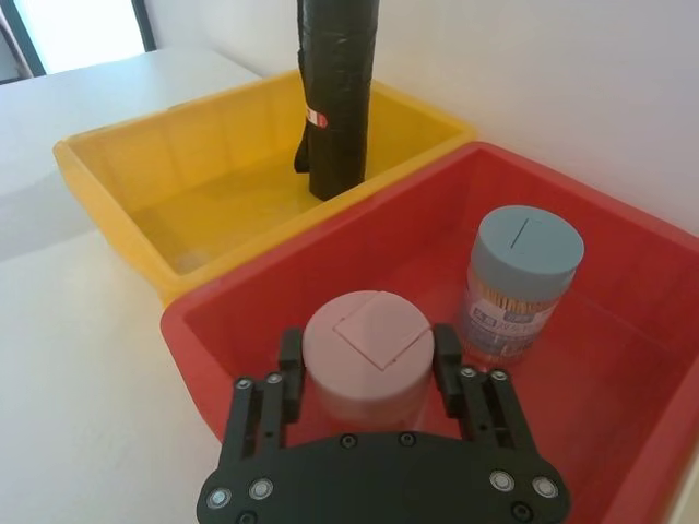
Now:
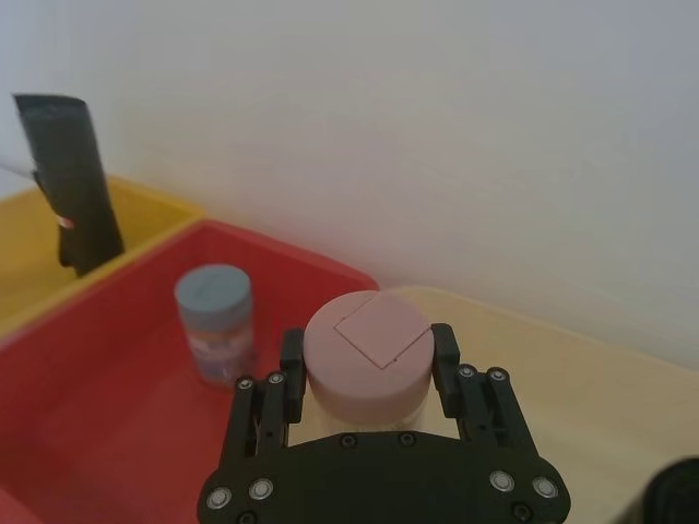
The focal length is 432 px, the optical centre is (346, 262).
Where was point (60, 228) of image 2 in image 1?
[308, 125]
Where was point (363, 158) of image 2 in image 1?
out of view
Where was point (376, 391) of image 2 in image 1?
moved
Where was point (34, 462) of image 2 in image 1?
hidden
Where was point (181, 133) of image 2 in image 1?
[459, 21]
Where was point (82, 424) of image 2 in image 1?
hidden
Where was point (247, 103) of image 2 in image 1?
out of view
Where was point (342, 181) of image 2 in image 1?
out of view
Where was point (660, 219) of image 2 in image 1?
out of view
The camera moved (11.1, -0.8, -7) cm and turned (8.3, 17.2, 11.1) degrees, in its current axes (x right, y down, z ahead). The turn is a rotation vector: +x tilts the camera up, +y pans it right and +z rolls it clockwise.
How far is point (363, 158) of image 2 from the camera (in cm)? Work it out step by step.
Match in image 1: out of view, so can't triangulate
Depth ≈ 32.7 cm
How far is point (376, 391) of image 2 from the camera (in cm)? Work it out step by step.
Match in image 1: it moved, so can't triangulate
Depth ≈ 14.8 cm
